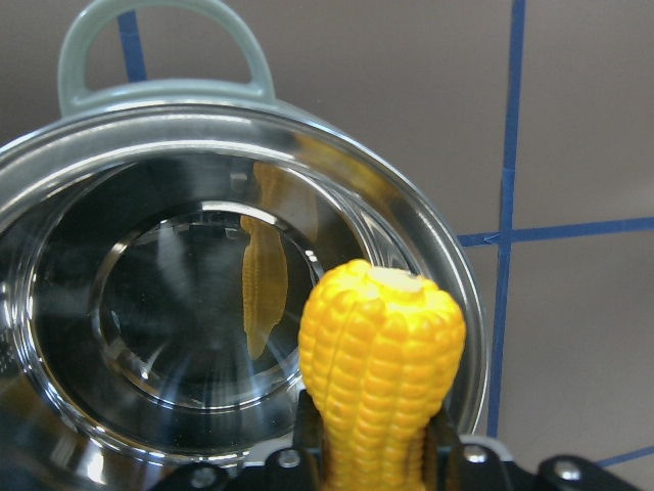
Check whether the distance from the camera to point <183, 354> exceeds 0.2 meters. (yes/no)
yes
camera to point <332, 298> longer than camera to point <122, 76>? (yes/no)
no
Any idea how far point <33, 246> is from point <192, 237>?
The estimated distance from point <192, 237> to point <33, 246> is 0.078 meters.
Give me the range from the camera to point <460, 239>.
The camera is separated from point <460, 239> by 0.344 meters.
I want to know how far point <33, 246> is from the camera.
In camera coordinates, point <33, 246> has a depth of 0.227 meters.
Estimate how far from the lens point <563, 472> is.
In camera coordinates, point <563, 472> has a depth of 0.103 meters.
